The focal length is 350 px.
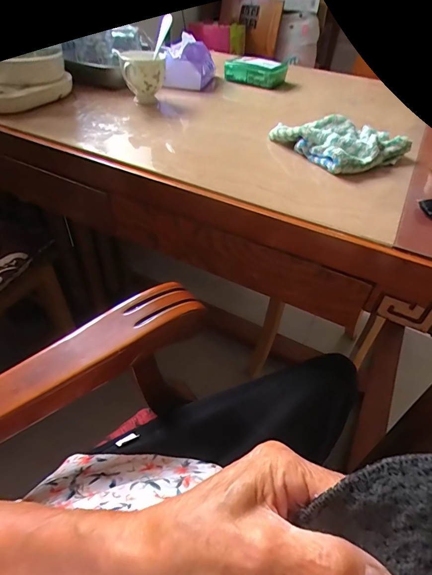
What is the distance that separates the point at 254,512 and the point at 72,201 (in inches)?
29.30

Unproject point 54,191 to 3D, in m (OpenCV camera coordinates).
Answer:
(-0.322, -0.193, 0.692)

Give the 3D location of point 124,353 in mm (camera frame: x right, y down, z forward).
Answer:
(-91, 66, 345)

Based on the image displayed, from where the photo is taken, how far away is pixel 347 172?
1.594 feet

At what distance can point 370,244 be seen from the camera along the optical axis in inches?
14.92

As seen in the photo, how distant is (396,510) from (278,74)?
881mm

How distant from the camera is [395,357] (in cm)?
111.2

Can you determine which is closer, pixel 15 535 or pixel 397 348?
pixel 15 535

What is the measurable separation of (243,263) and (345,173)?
0.194 m

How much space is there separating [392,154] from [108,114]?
1.572ft

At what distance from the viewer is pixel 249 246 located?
45.8cm

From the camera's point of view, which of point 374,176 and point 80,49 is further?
point 80,49

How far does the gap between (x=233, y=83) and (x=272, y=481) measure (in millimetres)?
862

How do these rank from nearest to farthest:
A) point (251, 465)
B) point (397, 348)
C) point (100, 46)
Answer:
point (251, 465), point (100, 46), point (397, 348)

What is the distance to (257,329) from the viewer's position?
1.015 meters

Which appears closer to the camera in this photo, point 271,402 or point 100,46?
point 271,402

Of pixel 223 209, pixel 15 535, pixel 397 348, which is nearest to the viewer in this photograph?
pixel 15 535

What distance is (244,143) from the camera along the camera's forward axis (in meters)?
0.558

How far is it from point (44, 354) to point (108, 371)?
63 millimetres

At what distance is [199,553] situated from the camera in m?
0.157

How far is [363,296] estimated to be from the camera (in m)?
0.418

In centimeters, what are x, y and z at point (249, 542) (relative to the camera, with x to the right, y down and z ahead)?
(1.5, 11.4, 15.5)

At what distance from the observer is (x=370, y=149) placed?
494 mm
